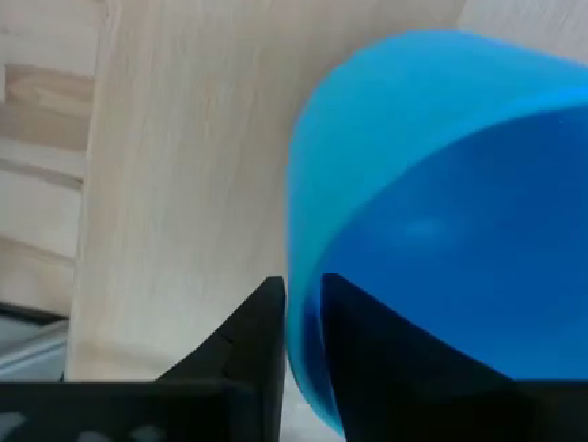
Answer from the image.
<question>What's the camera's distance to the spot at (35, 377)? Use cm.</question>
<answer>35.3 cm</answer>
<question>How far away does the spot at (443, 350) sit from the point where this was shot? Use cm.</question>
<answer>6.9 cm</answer>
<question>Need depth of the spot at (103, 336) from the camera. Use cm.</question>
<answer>20.0 cm</answer>
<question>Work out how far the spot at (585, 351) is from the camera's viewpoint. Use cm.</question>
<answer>12.3 cm</answer>
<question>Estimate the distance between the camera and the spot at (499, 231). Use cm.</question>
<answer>15.2 cm</answer>
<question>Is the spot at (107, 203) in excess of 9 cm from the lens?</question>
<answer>Yes</answer>
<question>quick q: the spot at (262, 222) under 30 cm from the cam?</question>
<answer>Yes</answer>
